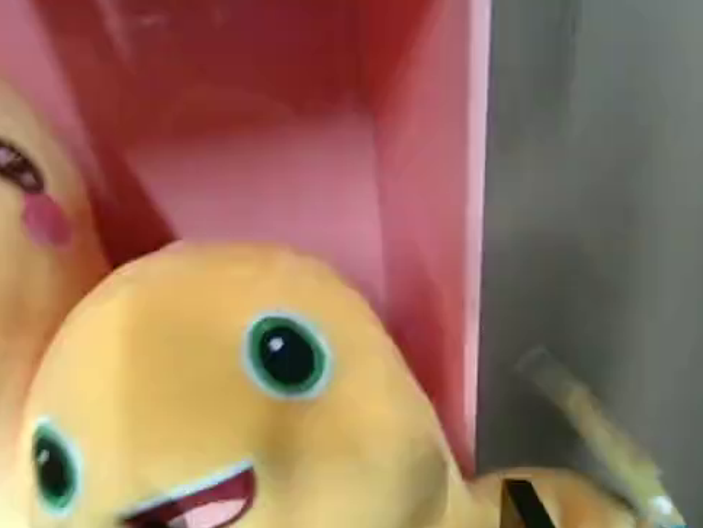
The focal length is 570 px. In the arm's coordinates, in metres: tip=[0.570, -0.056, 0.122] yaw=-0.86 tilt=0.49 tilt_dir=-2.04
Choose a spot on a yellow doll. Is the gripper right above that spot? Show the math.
Yellow doll: pixel (240, 429)
Where the gripper would land: (341, 489)
Offset right in the image: about -0.022 m
Offset up in the image: about 0.037 m
Image right, in the arm's axes = (cos(yaw), sin(yaw)) = (cos(-0.86), sin(-0.86)) = (0.652, -0.758)
Image up, in the arm's axes = (-sin(yaw), cos(yaw)) = (0.758, 0.652)
Move = offset right * image right + offset up * image up = -0.022 * (0.652, -0.758) + 0.037 * (0.758, 0.652) = (0.014, 0.041) m
New position = tip + move = (0.570, -0.056) + (0.014, 0.041) = (0.584, -0.015) m
Distance to move = sqrt(0.014^2 + 0.041^2) = 0.043 m
Lined up (within 0.02 m)? 0.043 >= 0.02, so no
